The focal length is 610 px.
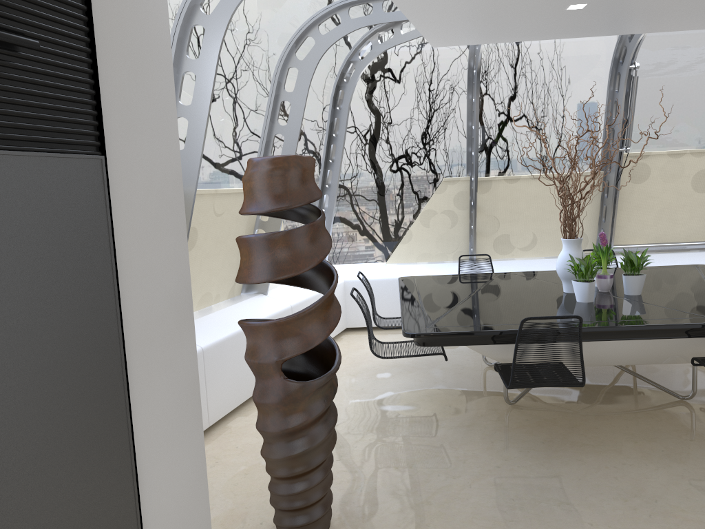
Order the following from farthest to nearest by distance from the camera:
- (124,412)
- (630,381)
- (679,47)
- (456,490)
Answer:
1. (679,47)
2. (630,381)
3. (456,490)
4. (124,412)

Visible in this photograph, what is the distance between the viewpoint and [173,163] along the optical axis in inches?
88.8

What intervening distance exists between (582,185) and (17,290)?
662 cm

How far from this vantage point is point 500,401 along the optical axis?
466cm

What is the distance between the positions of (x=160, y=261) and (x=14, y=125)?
0.71 meters

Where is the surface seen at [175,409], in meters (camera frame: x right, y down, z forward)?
(-0.65, 0.53, 2.25)

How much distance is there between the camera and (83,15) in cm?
182

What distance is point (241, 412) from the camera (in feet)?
15.5

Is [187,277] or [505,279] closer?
[187,277]

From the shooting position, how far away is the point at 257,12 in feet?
15.0

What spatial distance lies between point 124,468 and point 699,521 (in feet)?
8.67

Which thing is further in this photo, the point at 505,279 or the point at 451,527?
the point at 505,279

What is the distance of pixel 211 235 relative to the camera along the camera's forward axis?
194 inches

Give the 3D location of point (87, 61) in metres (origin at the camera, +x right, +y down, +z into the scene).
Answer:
(-0.80, -0.61, 1.84)

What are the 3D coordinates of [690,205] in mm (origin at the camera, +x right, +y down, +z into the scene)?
(3951, -687, 7129)

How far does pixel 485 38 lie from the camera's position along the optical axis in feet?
17.4

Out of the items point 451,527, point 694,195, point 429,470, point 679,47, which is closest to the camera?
point 451,527

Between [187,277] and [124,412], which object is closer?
[124,412]

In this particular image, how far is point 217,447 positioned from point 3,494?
2.63 meters

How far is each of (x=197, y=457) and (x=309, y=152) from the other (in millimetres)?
4661

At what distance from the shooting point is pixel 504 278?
18.9 feet

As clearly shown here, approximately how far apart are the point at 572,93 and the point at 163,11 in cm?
559

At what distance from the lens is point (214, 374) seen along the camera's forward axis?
4380 millimetres
